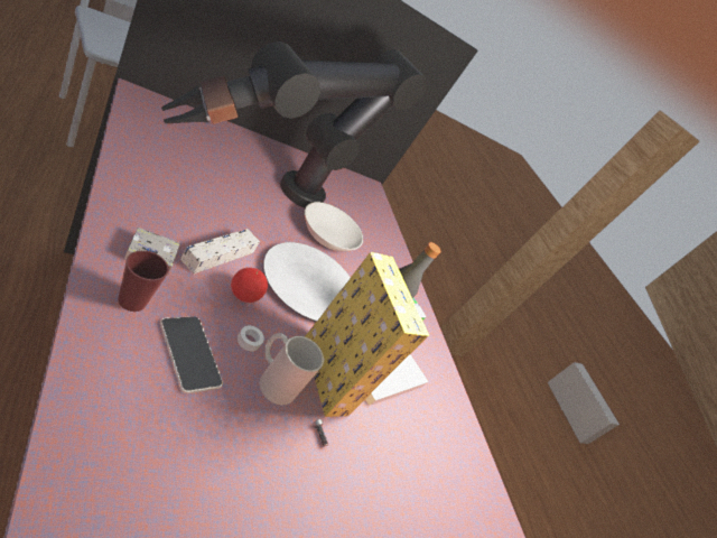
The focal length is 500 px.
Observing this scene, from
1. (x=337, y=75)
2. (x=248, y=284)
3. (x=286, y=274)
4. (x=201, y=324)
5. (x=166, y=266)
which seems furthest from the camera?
(x=286, y=274)

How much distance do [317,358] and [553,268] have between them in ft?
5.596

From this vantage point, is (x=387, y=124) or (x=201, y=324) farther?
(x=387, y=124)

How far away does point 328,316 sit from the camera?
1035 mm

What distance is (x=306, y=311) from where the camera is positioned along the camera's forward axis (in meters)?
1.151

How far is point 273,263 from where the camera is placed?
3.957 feet

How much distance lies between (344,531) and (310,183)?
93.1 centimetres

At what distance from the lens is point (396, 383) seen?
1124 mm

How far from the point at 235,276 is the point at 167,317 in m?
0.166

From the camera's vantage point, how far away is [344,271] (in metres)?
1.330

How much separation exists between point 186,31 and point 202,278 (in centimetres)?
75.7

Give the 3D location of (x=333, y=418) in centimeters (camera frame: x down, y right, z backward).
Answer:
(29.8, -5.0, -99.5)

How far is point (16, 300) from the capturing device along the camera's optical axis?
1.597 meters

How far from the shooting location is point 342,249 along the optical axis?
1358 millimetres

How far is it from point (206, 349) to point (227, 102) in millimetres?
500

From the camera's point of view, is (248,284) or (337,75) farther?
(337,75)

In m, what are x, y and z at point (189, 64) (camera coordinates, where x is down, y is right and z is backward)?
(-0.590, -0.487, -1.443)

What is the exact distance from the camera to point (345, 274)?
1326 millimetres

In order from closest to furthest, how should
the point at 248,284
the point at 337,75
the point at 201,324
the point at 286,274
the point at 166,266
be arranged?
the point at 166,266, the point at 201,324, the point at 248,284, the point at 337,75, the point at 286,274

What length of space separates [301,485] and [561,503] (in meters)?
1.946

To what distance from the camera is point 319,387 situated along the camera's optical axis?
1018mm

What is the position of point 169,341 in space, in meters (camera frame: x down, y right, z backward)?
(0.131, -0.342, -0.905)

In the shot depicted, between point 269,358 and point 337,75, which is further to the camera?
point 337,75
